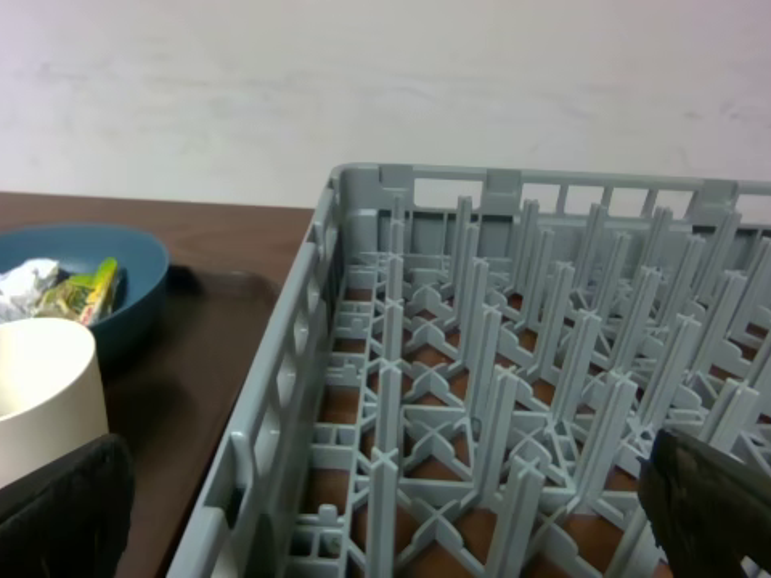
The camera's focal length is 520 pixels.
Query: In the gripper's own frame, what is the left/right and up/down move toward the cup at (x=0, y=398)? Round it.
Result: 19 cm left, then 9 cm down
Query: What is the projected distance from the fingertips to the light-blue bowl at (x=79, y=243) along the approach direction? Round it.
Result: around 34 cm
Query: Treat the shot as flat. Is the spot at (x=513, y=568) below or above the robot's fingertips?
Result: below
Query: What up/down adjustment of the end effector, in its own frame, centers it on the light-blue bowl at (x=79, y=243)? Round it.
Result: 8 cm down
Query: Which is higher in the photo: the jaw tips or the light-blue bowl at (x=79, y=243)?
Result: the light-blue bowl at (x=79, y=243)
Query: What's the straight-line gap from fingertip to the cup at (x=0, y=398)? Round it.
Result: around 25 cm
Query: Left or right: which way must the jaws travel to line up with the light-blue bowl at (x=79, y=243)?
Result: left
